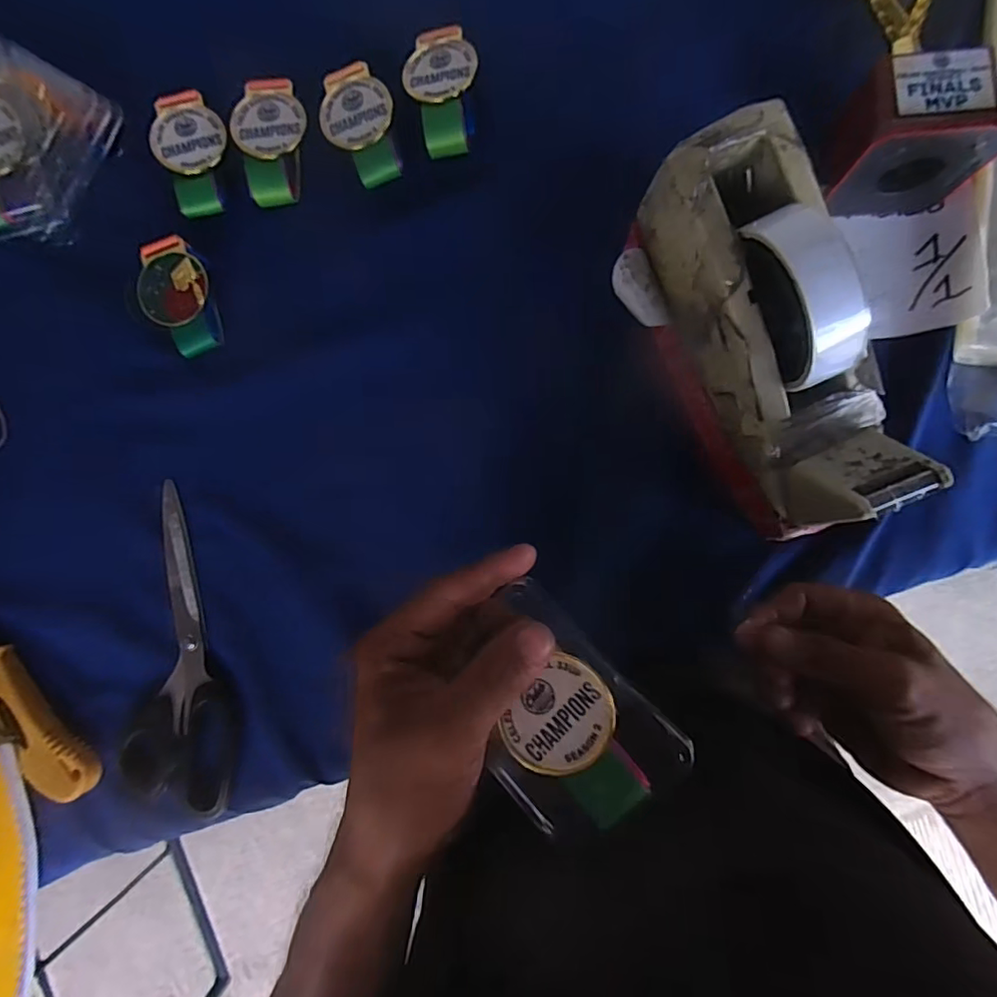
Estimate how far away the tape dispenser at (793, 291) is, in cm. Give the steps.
Edges: (682, 140), (852, 523)
Physical span ≈ 22.4 cm
Apparent span = √((852 − 682)² + (523 − 140)²) = 419 px
Focal length ≈ 550 px
Depth = focal length × physical span / apparent span = 550 × 22.4 / 419 = 29.4 cm
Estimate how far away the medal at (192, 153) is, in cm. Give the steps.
Edges: (166, 95), (222, 211)
Physical span ≈ 8.7 cm
Apparent span = √((222 − 166)² + (211 − 95)²) = 129 px
Depth = focal length × physical span / apparent span = 550 × 8.7 / 129 = 37.1 cm
